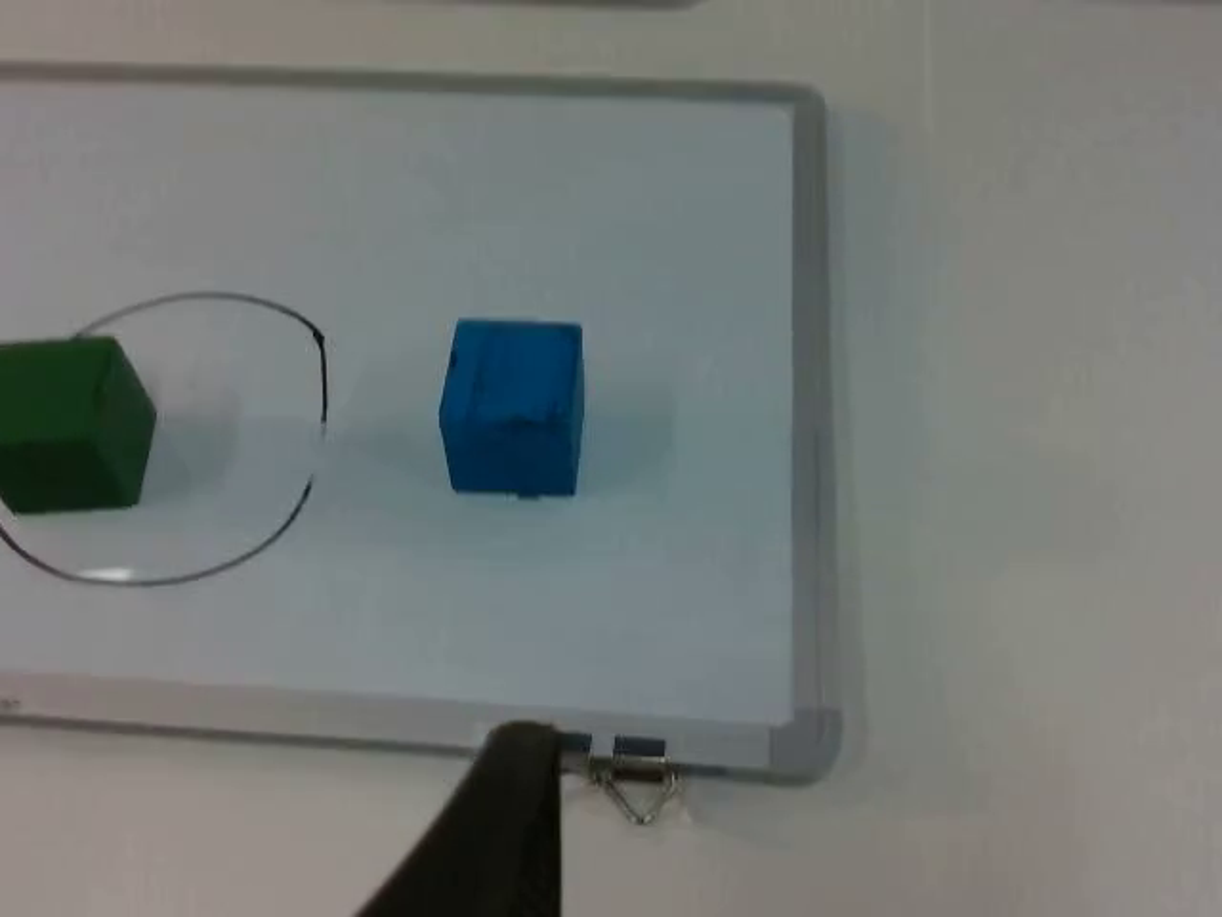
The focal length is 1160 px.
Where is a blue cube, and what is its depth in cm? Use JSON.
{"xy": [510, 407], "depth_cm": 41.6}
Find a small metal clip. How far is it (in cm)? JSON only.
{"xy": [632, 784], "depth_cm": 38.7}
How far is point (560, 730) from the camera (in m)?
0.392
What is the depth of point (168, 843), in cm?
38.1
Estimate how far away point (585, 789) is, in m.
0.387
